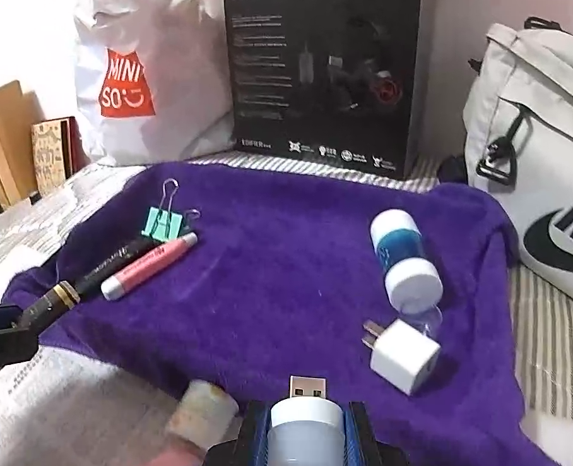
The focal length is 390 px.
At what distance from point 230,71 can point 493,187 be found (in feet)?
1.02

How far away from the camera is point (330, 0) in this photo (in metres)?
0.34

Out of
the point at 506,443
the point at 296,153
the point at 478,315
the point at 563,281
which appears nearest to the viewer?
the point at 506,443

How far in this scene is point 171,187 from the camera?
37.6 cm

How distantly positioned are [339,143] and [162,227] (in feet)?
0.69

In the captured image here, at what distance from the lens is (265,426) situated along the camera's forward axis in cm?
10.1

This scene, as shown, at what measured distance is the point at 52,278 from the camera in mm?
265

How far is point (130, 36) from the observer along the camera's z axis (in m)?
0.35

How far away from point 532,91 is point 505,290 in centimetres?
16.3

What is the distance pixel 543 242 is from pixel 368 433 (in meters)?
0.24

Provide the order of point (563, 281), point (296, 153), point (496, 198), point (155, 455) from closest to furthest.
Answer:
point (155, 455), point (563, 281), point (496, 198), point (296, 153)

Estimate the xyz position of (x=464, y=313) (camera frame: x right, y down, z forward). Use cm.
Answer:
(12.0, 5.1, 23.9)

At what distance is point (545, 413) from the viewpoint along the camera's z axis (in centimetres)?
17.1

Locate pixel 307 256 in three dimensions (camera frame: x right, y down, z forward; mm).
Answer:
(16, 18, 299)

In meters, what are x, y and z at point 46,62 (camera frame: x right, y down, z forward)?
(-0.535, -0.415, 0.700)

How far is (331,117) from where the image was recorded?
41.0 cm

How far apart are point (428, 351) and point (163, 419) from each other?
0.15 m

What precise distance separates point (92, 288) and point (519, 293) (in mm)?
334

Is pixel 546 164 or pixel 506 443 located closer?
pixel 506 443

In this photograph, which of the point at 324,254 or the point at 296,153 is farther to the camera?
the point at 296,153

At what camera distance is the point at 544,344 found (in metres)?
0.22

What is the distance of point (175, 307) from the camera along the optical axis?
260 millimetres

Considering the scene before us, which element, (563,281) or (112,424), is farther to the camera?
(563,281)
